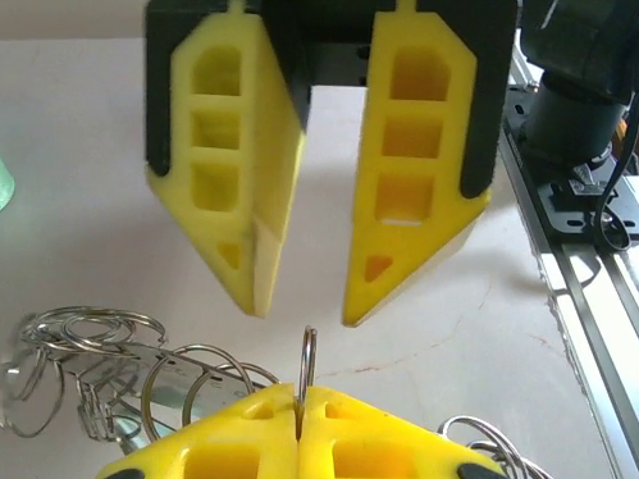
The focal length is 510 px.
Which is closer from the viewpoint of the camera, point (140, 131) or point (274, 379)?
point (274, 379)

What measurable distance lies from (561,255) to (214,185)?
0.30m

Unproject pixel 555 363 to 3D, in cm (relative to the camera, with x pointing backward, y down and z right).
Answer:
(-29.2, 7.0, 13.3)

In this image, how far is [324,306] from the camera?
1.046ft

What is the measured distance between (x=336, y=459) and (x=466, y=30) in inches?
2.98

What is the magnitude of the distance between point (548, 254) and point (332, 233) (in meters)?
0.15

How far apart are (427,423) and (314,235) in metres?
0.15

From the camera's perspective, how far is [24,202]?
38.7 cm

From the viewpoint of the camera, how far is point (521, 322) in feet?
1.02

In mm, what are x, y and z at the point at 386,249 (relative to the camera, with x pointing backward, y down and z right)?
(-99, 2, 13)

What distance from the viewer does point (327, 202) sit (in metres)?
0.39

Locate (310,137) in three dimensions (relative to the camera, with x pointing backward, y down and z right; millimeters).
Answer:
(-442, -90, -8)

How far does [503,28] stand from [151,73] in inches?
2.72

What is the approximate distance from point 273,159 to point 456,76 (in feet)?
0.14

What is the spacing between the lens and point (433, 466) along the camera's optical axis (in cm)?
6.6

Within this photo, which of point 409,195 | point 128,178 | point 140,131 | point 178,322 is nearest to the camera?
point 409,195

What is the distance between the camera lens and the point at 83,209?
38.2 cm

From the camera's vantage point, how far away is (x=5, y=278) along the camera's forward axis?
1.096ft

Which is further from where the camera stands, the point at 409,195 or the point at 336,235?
the point at 336,235

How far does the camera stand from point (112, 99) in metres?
0.49

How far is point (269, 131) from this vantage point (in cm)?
11.1

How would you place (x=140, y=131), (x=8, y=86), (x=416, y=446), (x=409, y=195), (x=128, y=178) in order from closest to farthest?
1. (x=416, y=446)
2. (x=409, y=195)
3. (x=128, y=178)
4. (x=140, y=131)
5. (x=8, y=86)

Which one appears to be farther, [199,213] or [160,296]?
[160,296]
